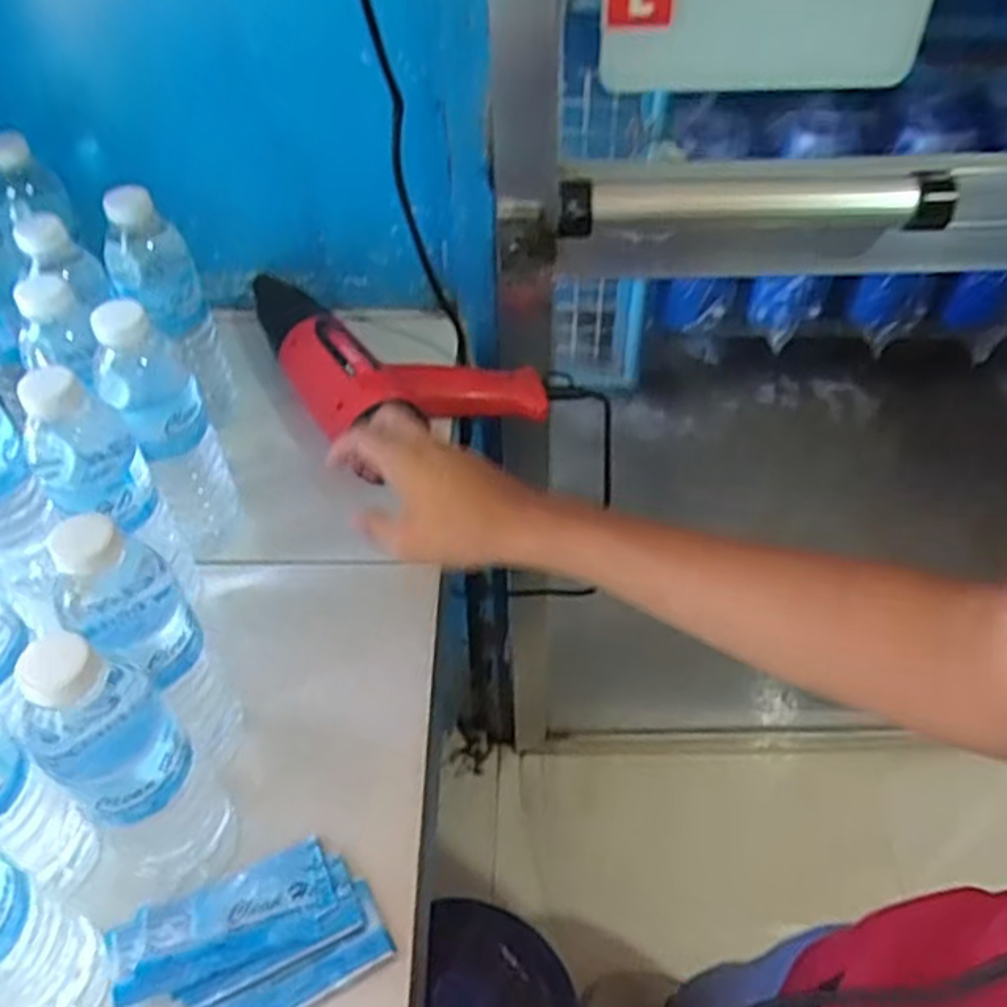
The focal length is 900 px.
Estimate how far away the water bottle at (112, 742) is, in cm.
46.2
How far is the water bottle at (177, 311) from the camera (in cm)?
70.3
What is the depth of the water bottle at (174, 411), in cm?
62.0
